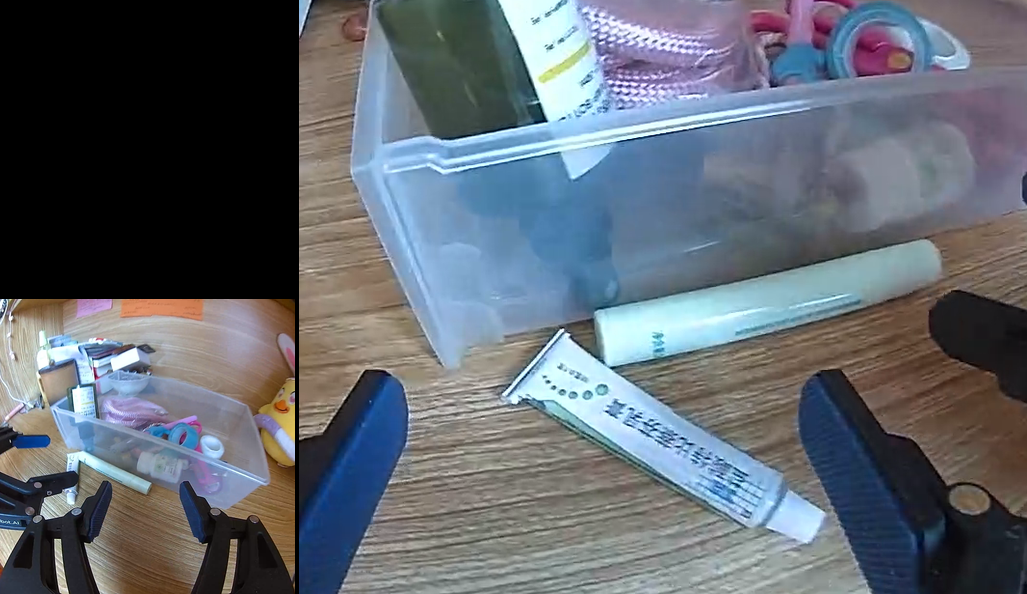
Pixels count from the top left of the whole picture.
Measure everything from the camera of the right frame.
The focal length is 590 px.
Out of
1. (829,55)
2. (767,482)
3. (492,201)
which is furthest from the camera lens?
(829,55)

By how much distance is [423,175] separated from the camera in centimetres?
9.2

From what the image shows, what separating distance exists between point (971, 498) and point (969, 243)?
0.142 metres

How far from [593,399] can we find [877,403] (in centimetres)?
7.9

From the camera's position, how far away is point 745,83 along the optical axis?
0.165 meters

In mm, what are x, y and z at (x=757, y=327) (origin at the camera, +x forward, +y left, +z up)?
(157, -25, -8)

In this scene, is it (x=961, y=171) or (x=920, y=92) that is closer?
(x=920, y=92)

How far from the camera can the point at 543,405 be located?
0.142 metres

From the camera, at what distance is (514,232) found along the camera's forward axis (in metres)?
0.116

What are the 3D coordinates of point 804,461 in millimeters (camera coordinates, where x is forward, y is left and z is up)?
(147, -37, -43)

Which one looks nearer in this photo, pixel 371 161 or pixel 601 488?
pixel 371 161

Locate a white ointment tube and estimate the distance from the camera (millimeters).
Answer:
(668,453), 133 millimeters

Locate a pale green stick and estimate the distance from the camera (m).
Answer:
(764, 308), 0.156 m

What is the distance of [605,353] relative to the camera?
0.484ft

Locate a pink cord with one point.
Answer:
[662, 42]

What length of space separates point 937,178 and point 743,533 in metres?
0.110

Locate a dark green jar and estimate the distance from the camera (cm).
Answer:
(490,42), 9.6 cm

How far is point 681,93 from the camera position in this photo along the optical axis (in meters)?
0.148

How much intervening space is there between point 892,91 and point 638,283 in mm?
80

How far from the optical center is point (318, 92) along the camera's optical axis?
8.15 inches

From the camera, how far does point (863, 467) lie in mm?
87
